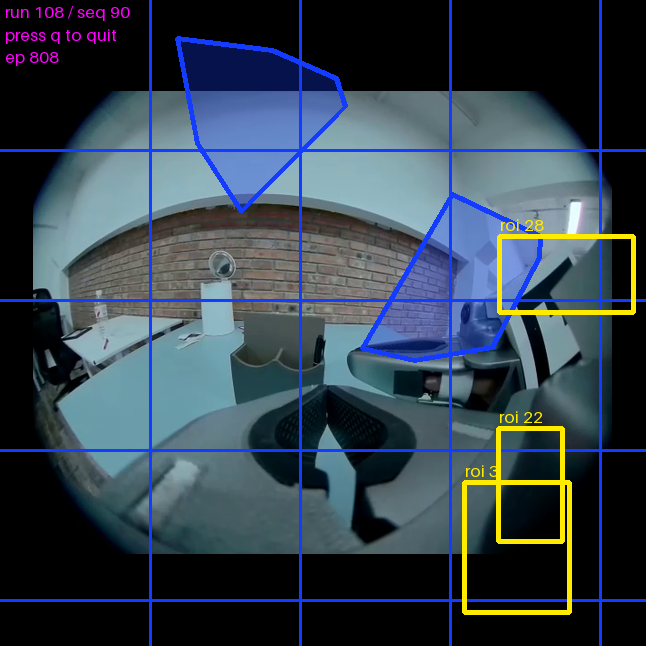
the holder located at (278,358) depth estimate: 21 centimeters
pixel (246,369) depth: 19 centimeters
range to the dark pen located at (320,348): 20 centimeters
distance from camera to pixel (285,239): 65 centimeters
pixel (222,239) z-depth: 57 centimeters
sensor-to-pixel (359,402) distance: 7 centimeters
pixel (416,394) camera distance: 7 centimeters
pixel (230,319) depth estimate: 52 centimeters
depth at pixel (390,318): 90 centimeters
